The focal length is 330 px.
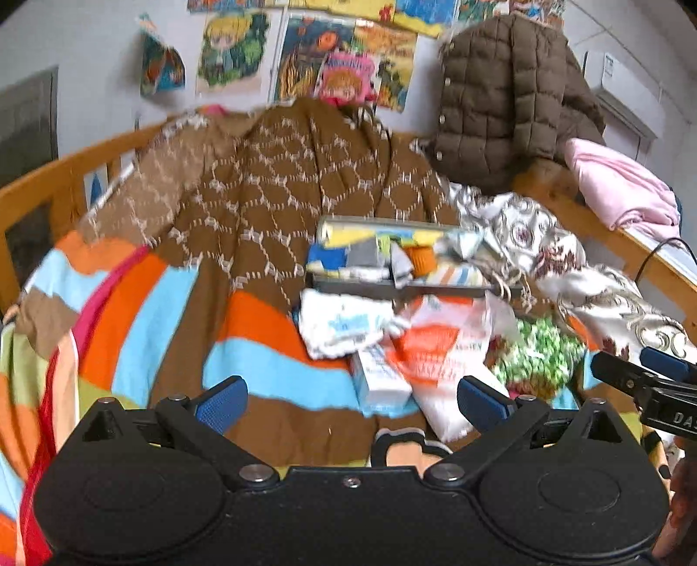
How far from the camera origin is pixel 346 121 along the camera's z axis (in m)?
0.858

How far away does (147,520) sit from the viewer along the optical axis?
3.7 centimetres

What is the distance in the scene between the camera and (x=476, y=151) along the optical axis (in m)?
0.899

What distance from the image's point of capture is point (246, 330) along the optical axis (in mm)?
350

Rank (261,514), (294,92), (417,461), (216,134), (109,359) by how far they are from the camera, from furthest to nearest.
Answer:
(294,92) > (216,134) > (417,461) > (109,359) > (261,514)

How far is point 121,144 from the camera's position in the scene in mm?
591

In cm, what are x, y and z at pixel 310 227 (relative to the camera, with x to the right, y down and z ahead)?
(-8.5, -14.4, 63.4)

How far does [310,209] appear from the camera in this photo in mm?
662

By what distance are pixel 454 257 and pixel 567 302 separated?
9.85 inches

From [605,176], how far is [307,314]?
0.749 meters

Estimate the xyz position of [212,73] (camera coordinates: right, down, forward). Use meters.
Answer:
(-0.549, -0.878, 0.951)

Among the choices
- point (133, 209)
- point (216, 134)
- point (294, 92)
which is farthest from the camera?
point (294, 92)

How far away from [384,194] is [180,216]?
47.6 centimetres

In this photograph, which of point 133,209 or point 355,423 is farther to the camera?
point 133,209

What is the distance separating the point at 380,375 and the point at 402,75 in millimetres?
1258

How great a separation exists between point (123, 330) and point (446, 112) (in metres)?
1.105

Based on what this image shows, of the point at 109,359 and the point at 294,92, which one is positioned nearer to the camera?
the point at 109,359

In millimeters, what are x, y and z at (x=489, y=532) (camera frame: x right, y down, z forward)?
(23, 39, 41)

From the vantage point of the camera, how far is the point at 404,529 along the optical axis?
4.4 centimetres

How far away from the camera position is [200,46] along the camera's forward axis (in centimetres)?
86.6

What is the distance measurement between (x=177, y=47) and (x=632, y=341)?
1.628 metres

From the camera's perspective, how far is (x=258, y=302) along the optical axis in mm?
391

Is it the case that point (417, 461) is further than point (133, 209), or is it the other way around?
point (133, 209)
